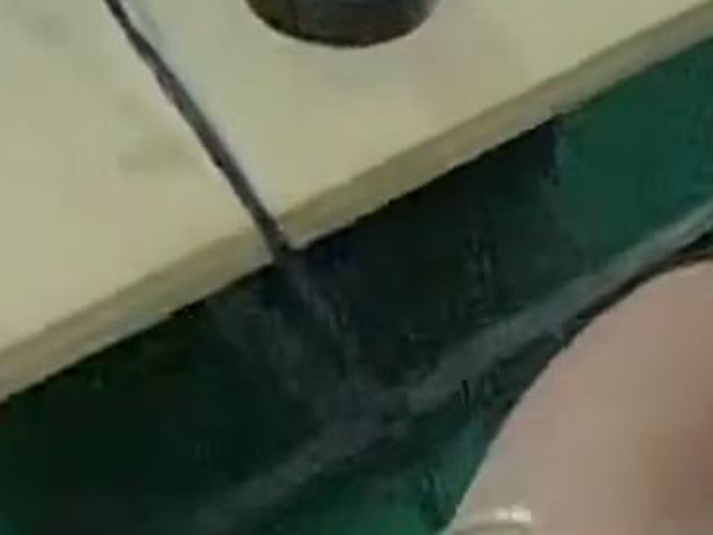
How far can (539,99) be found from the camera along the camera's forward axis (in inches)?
17.83

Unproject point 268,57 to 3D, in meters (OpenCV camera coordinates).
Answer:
(-0.026, -0.061, 0.438)

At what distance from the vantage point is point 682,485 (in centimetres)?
36.0

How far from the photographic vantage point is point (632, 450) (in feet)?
1.174

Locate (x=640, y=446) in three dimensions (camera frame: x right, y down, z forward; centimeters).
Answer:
(6.7, 4.2, 35.8)

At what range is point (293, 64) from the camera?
0.437 metres

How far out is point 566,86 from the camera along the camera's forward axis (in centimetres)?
45.7

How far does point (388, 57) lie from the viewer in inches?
17.30

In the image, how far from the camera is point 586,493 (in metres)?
0.357

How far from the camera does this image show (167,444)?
52.8 centimetres

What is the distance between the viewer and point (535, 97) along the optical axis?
17.71 inches
